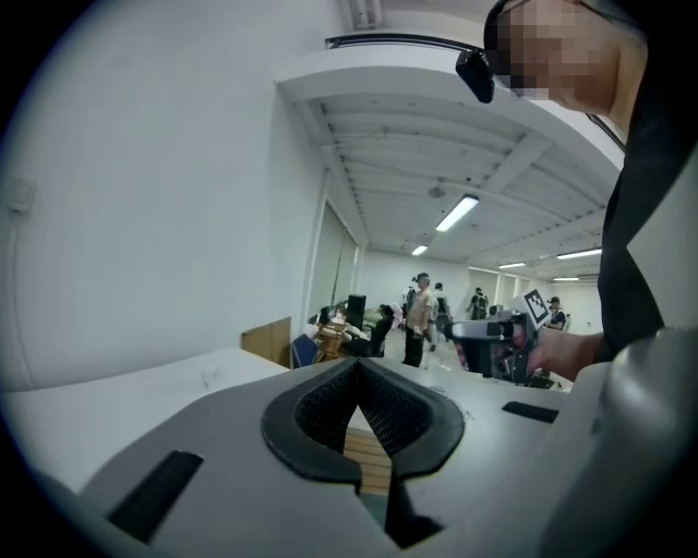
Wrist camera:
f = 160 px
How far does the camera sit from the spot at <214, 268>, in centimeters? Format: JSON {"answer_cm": 68.7}
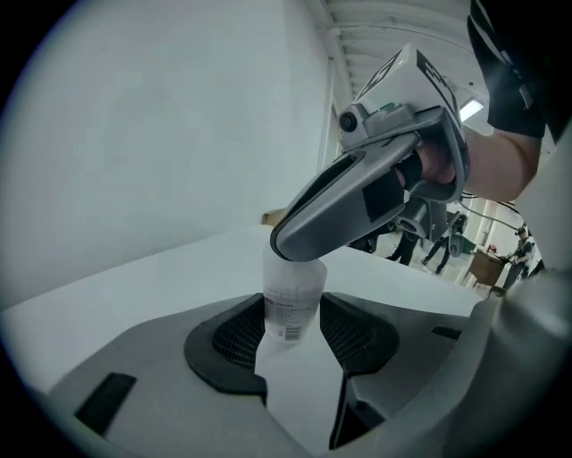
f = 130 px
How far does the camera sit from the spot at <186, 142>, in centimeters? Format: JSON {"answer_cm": 28.1}
